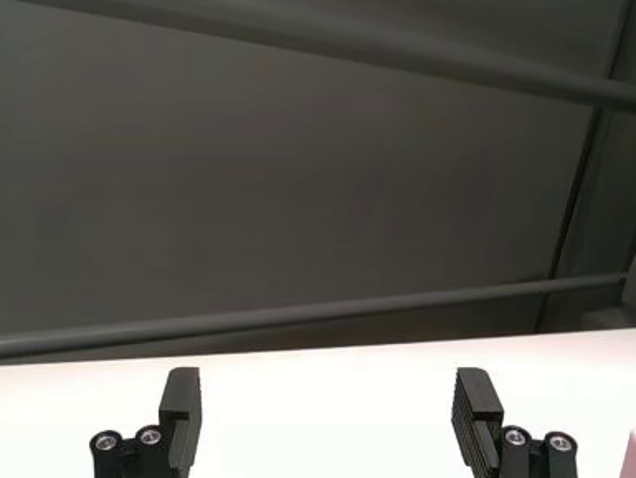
Depth reading at the point at x=476, y=156 (cm)? Round it.
~122 centimeters
Depth reading at the point at x=489, y=33 (cm)? Round it.
~114 centimeters
Depth reading at the point at x=61, y=23 (cm)? Round it.
~71 centimeters
